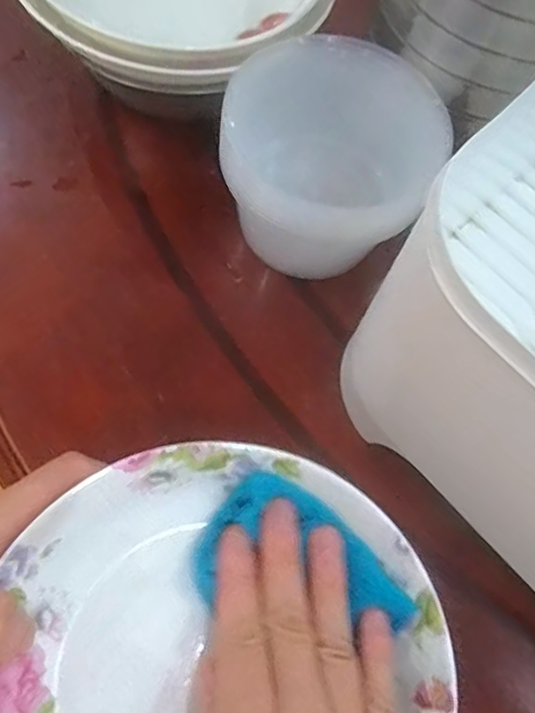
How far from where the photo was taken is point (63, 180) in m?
0.37

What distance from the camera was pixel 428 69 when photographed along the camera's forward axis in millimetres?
346

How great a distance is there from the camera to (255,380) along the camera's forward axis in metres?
0.33

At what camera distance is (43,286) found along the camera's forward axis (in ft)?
1.10

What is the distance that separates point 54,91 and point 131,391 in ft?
0.75

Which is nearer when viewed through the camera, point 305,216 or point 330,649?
point 330,649

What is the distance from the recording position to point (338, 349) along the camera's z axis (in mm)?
347

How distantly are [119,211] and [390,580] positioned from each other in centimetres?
26.1

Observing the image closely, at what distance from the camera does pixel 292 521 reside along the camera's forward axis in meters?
0.24

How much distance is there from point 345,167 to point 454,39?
0.298 feet

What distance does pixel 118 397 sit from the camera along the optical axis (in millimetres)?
315

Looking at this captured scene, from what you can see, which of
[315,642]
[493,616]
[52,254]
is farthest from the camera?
[52,254]

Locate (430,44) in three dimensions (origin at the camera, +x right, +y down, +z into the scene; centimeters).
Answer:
(9.1, -17.5, 33.6)

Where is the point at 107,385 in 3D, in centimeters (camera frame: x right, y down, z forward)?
(-8.6, 1.6, 31.5)

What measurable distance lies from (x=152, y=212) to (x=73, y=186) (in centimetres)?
5.4

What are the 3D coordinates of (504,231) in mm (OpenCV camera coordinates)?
(142, -75, 360)

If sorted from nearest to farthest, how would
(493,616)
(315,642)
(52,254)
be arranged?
(315,642) < (493,616) < (52,254)

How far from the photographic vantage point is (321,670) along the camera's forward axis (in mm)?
213

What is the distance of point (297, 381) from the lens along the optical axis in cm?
33.4

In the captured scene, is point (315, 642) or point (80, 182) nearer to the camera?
point (315, 642)

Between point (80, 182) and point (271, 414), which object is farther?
point (80, 182)

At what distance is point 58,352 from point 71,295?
0.121 feet

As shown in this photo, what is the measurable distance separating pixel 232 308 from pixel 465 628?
20.9 cm
